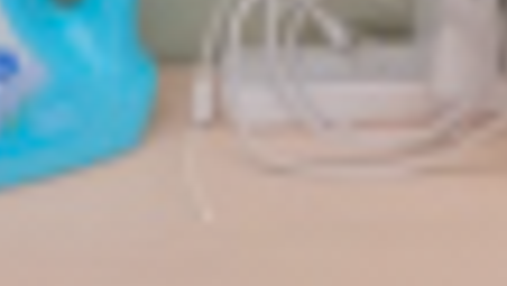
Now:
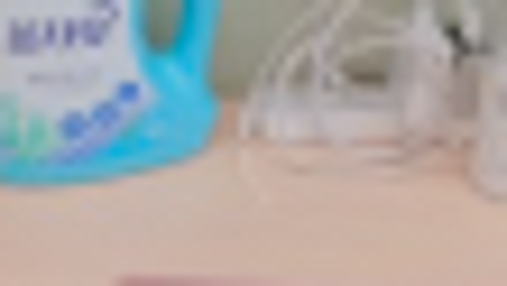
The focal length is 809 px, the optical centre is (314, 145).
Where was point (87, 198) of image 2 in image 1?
out of view
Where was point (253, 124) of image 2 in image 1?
[214, 103]
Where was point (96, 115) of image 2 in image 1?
out of view
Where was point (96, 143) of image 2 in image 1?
out of view
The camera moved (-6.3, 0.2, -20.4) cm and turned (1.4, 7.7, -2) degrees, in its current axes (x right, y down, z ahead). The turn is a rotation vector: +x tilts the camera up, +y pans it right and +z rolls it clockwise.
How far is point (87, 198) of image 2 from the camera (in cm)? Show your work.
Same point in image 1: out of view, so can't triangulate
Estimated depth ≈ 55.3 cm
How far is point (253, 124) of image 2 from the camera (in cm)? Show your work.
Same point in image 1: (214, 103)
Lens distortion: small
Without the rotation = (214, 103) rotated by (-1.4, -7.7, 2) degrees = (102, 117)
Disparity in x = 102 − 253 = -151 px
Pixels from centre = 102 − 314 = -212 px
Depth = (focal length × move right − pixels from centre × move ahead) ÷ disparity = (809 × (-6.3) − (-212) × (-20.4)) ÷ (-151) = (-5096.7 − 4324.8) ÷ (-151) = -9421.5 ÷ (-151) = 62.4 cm
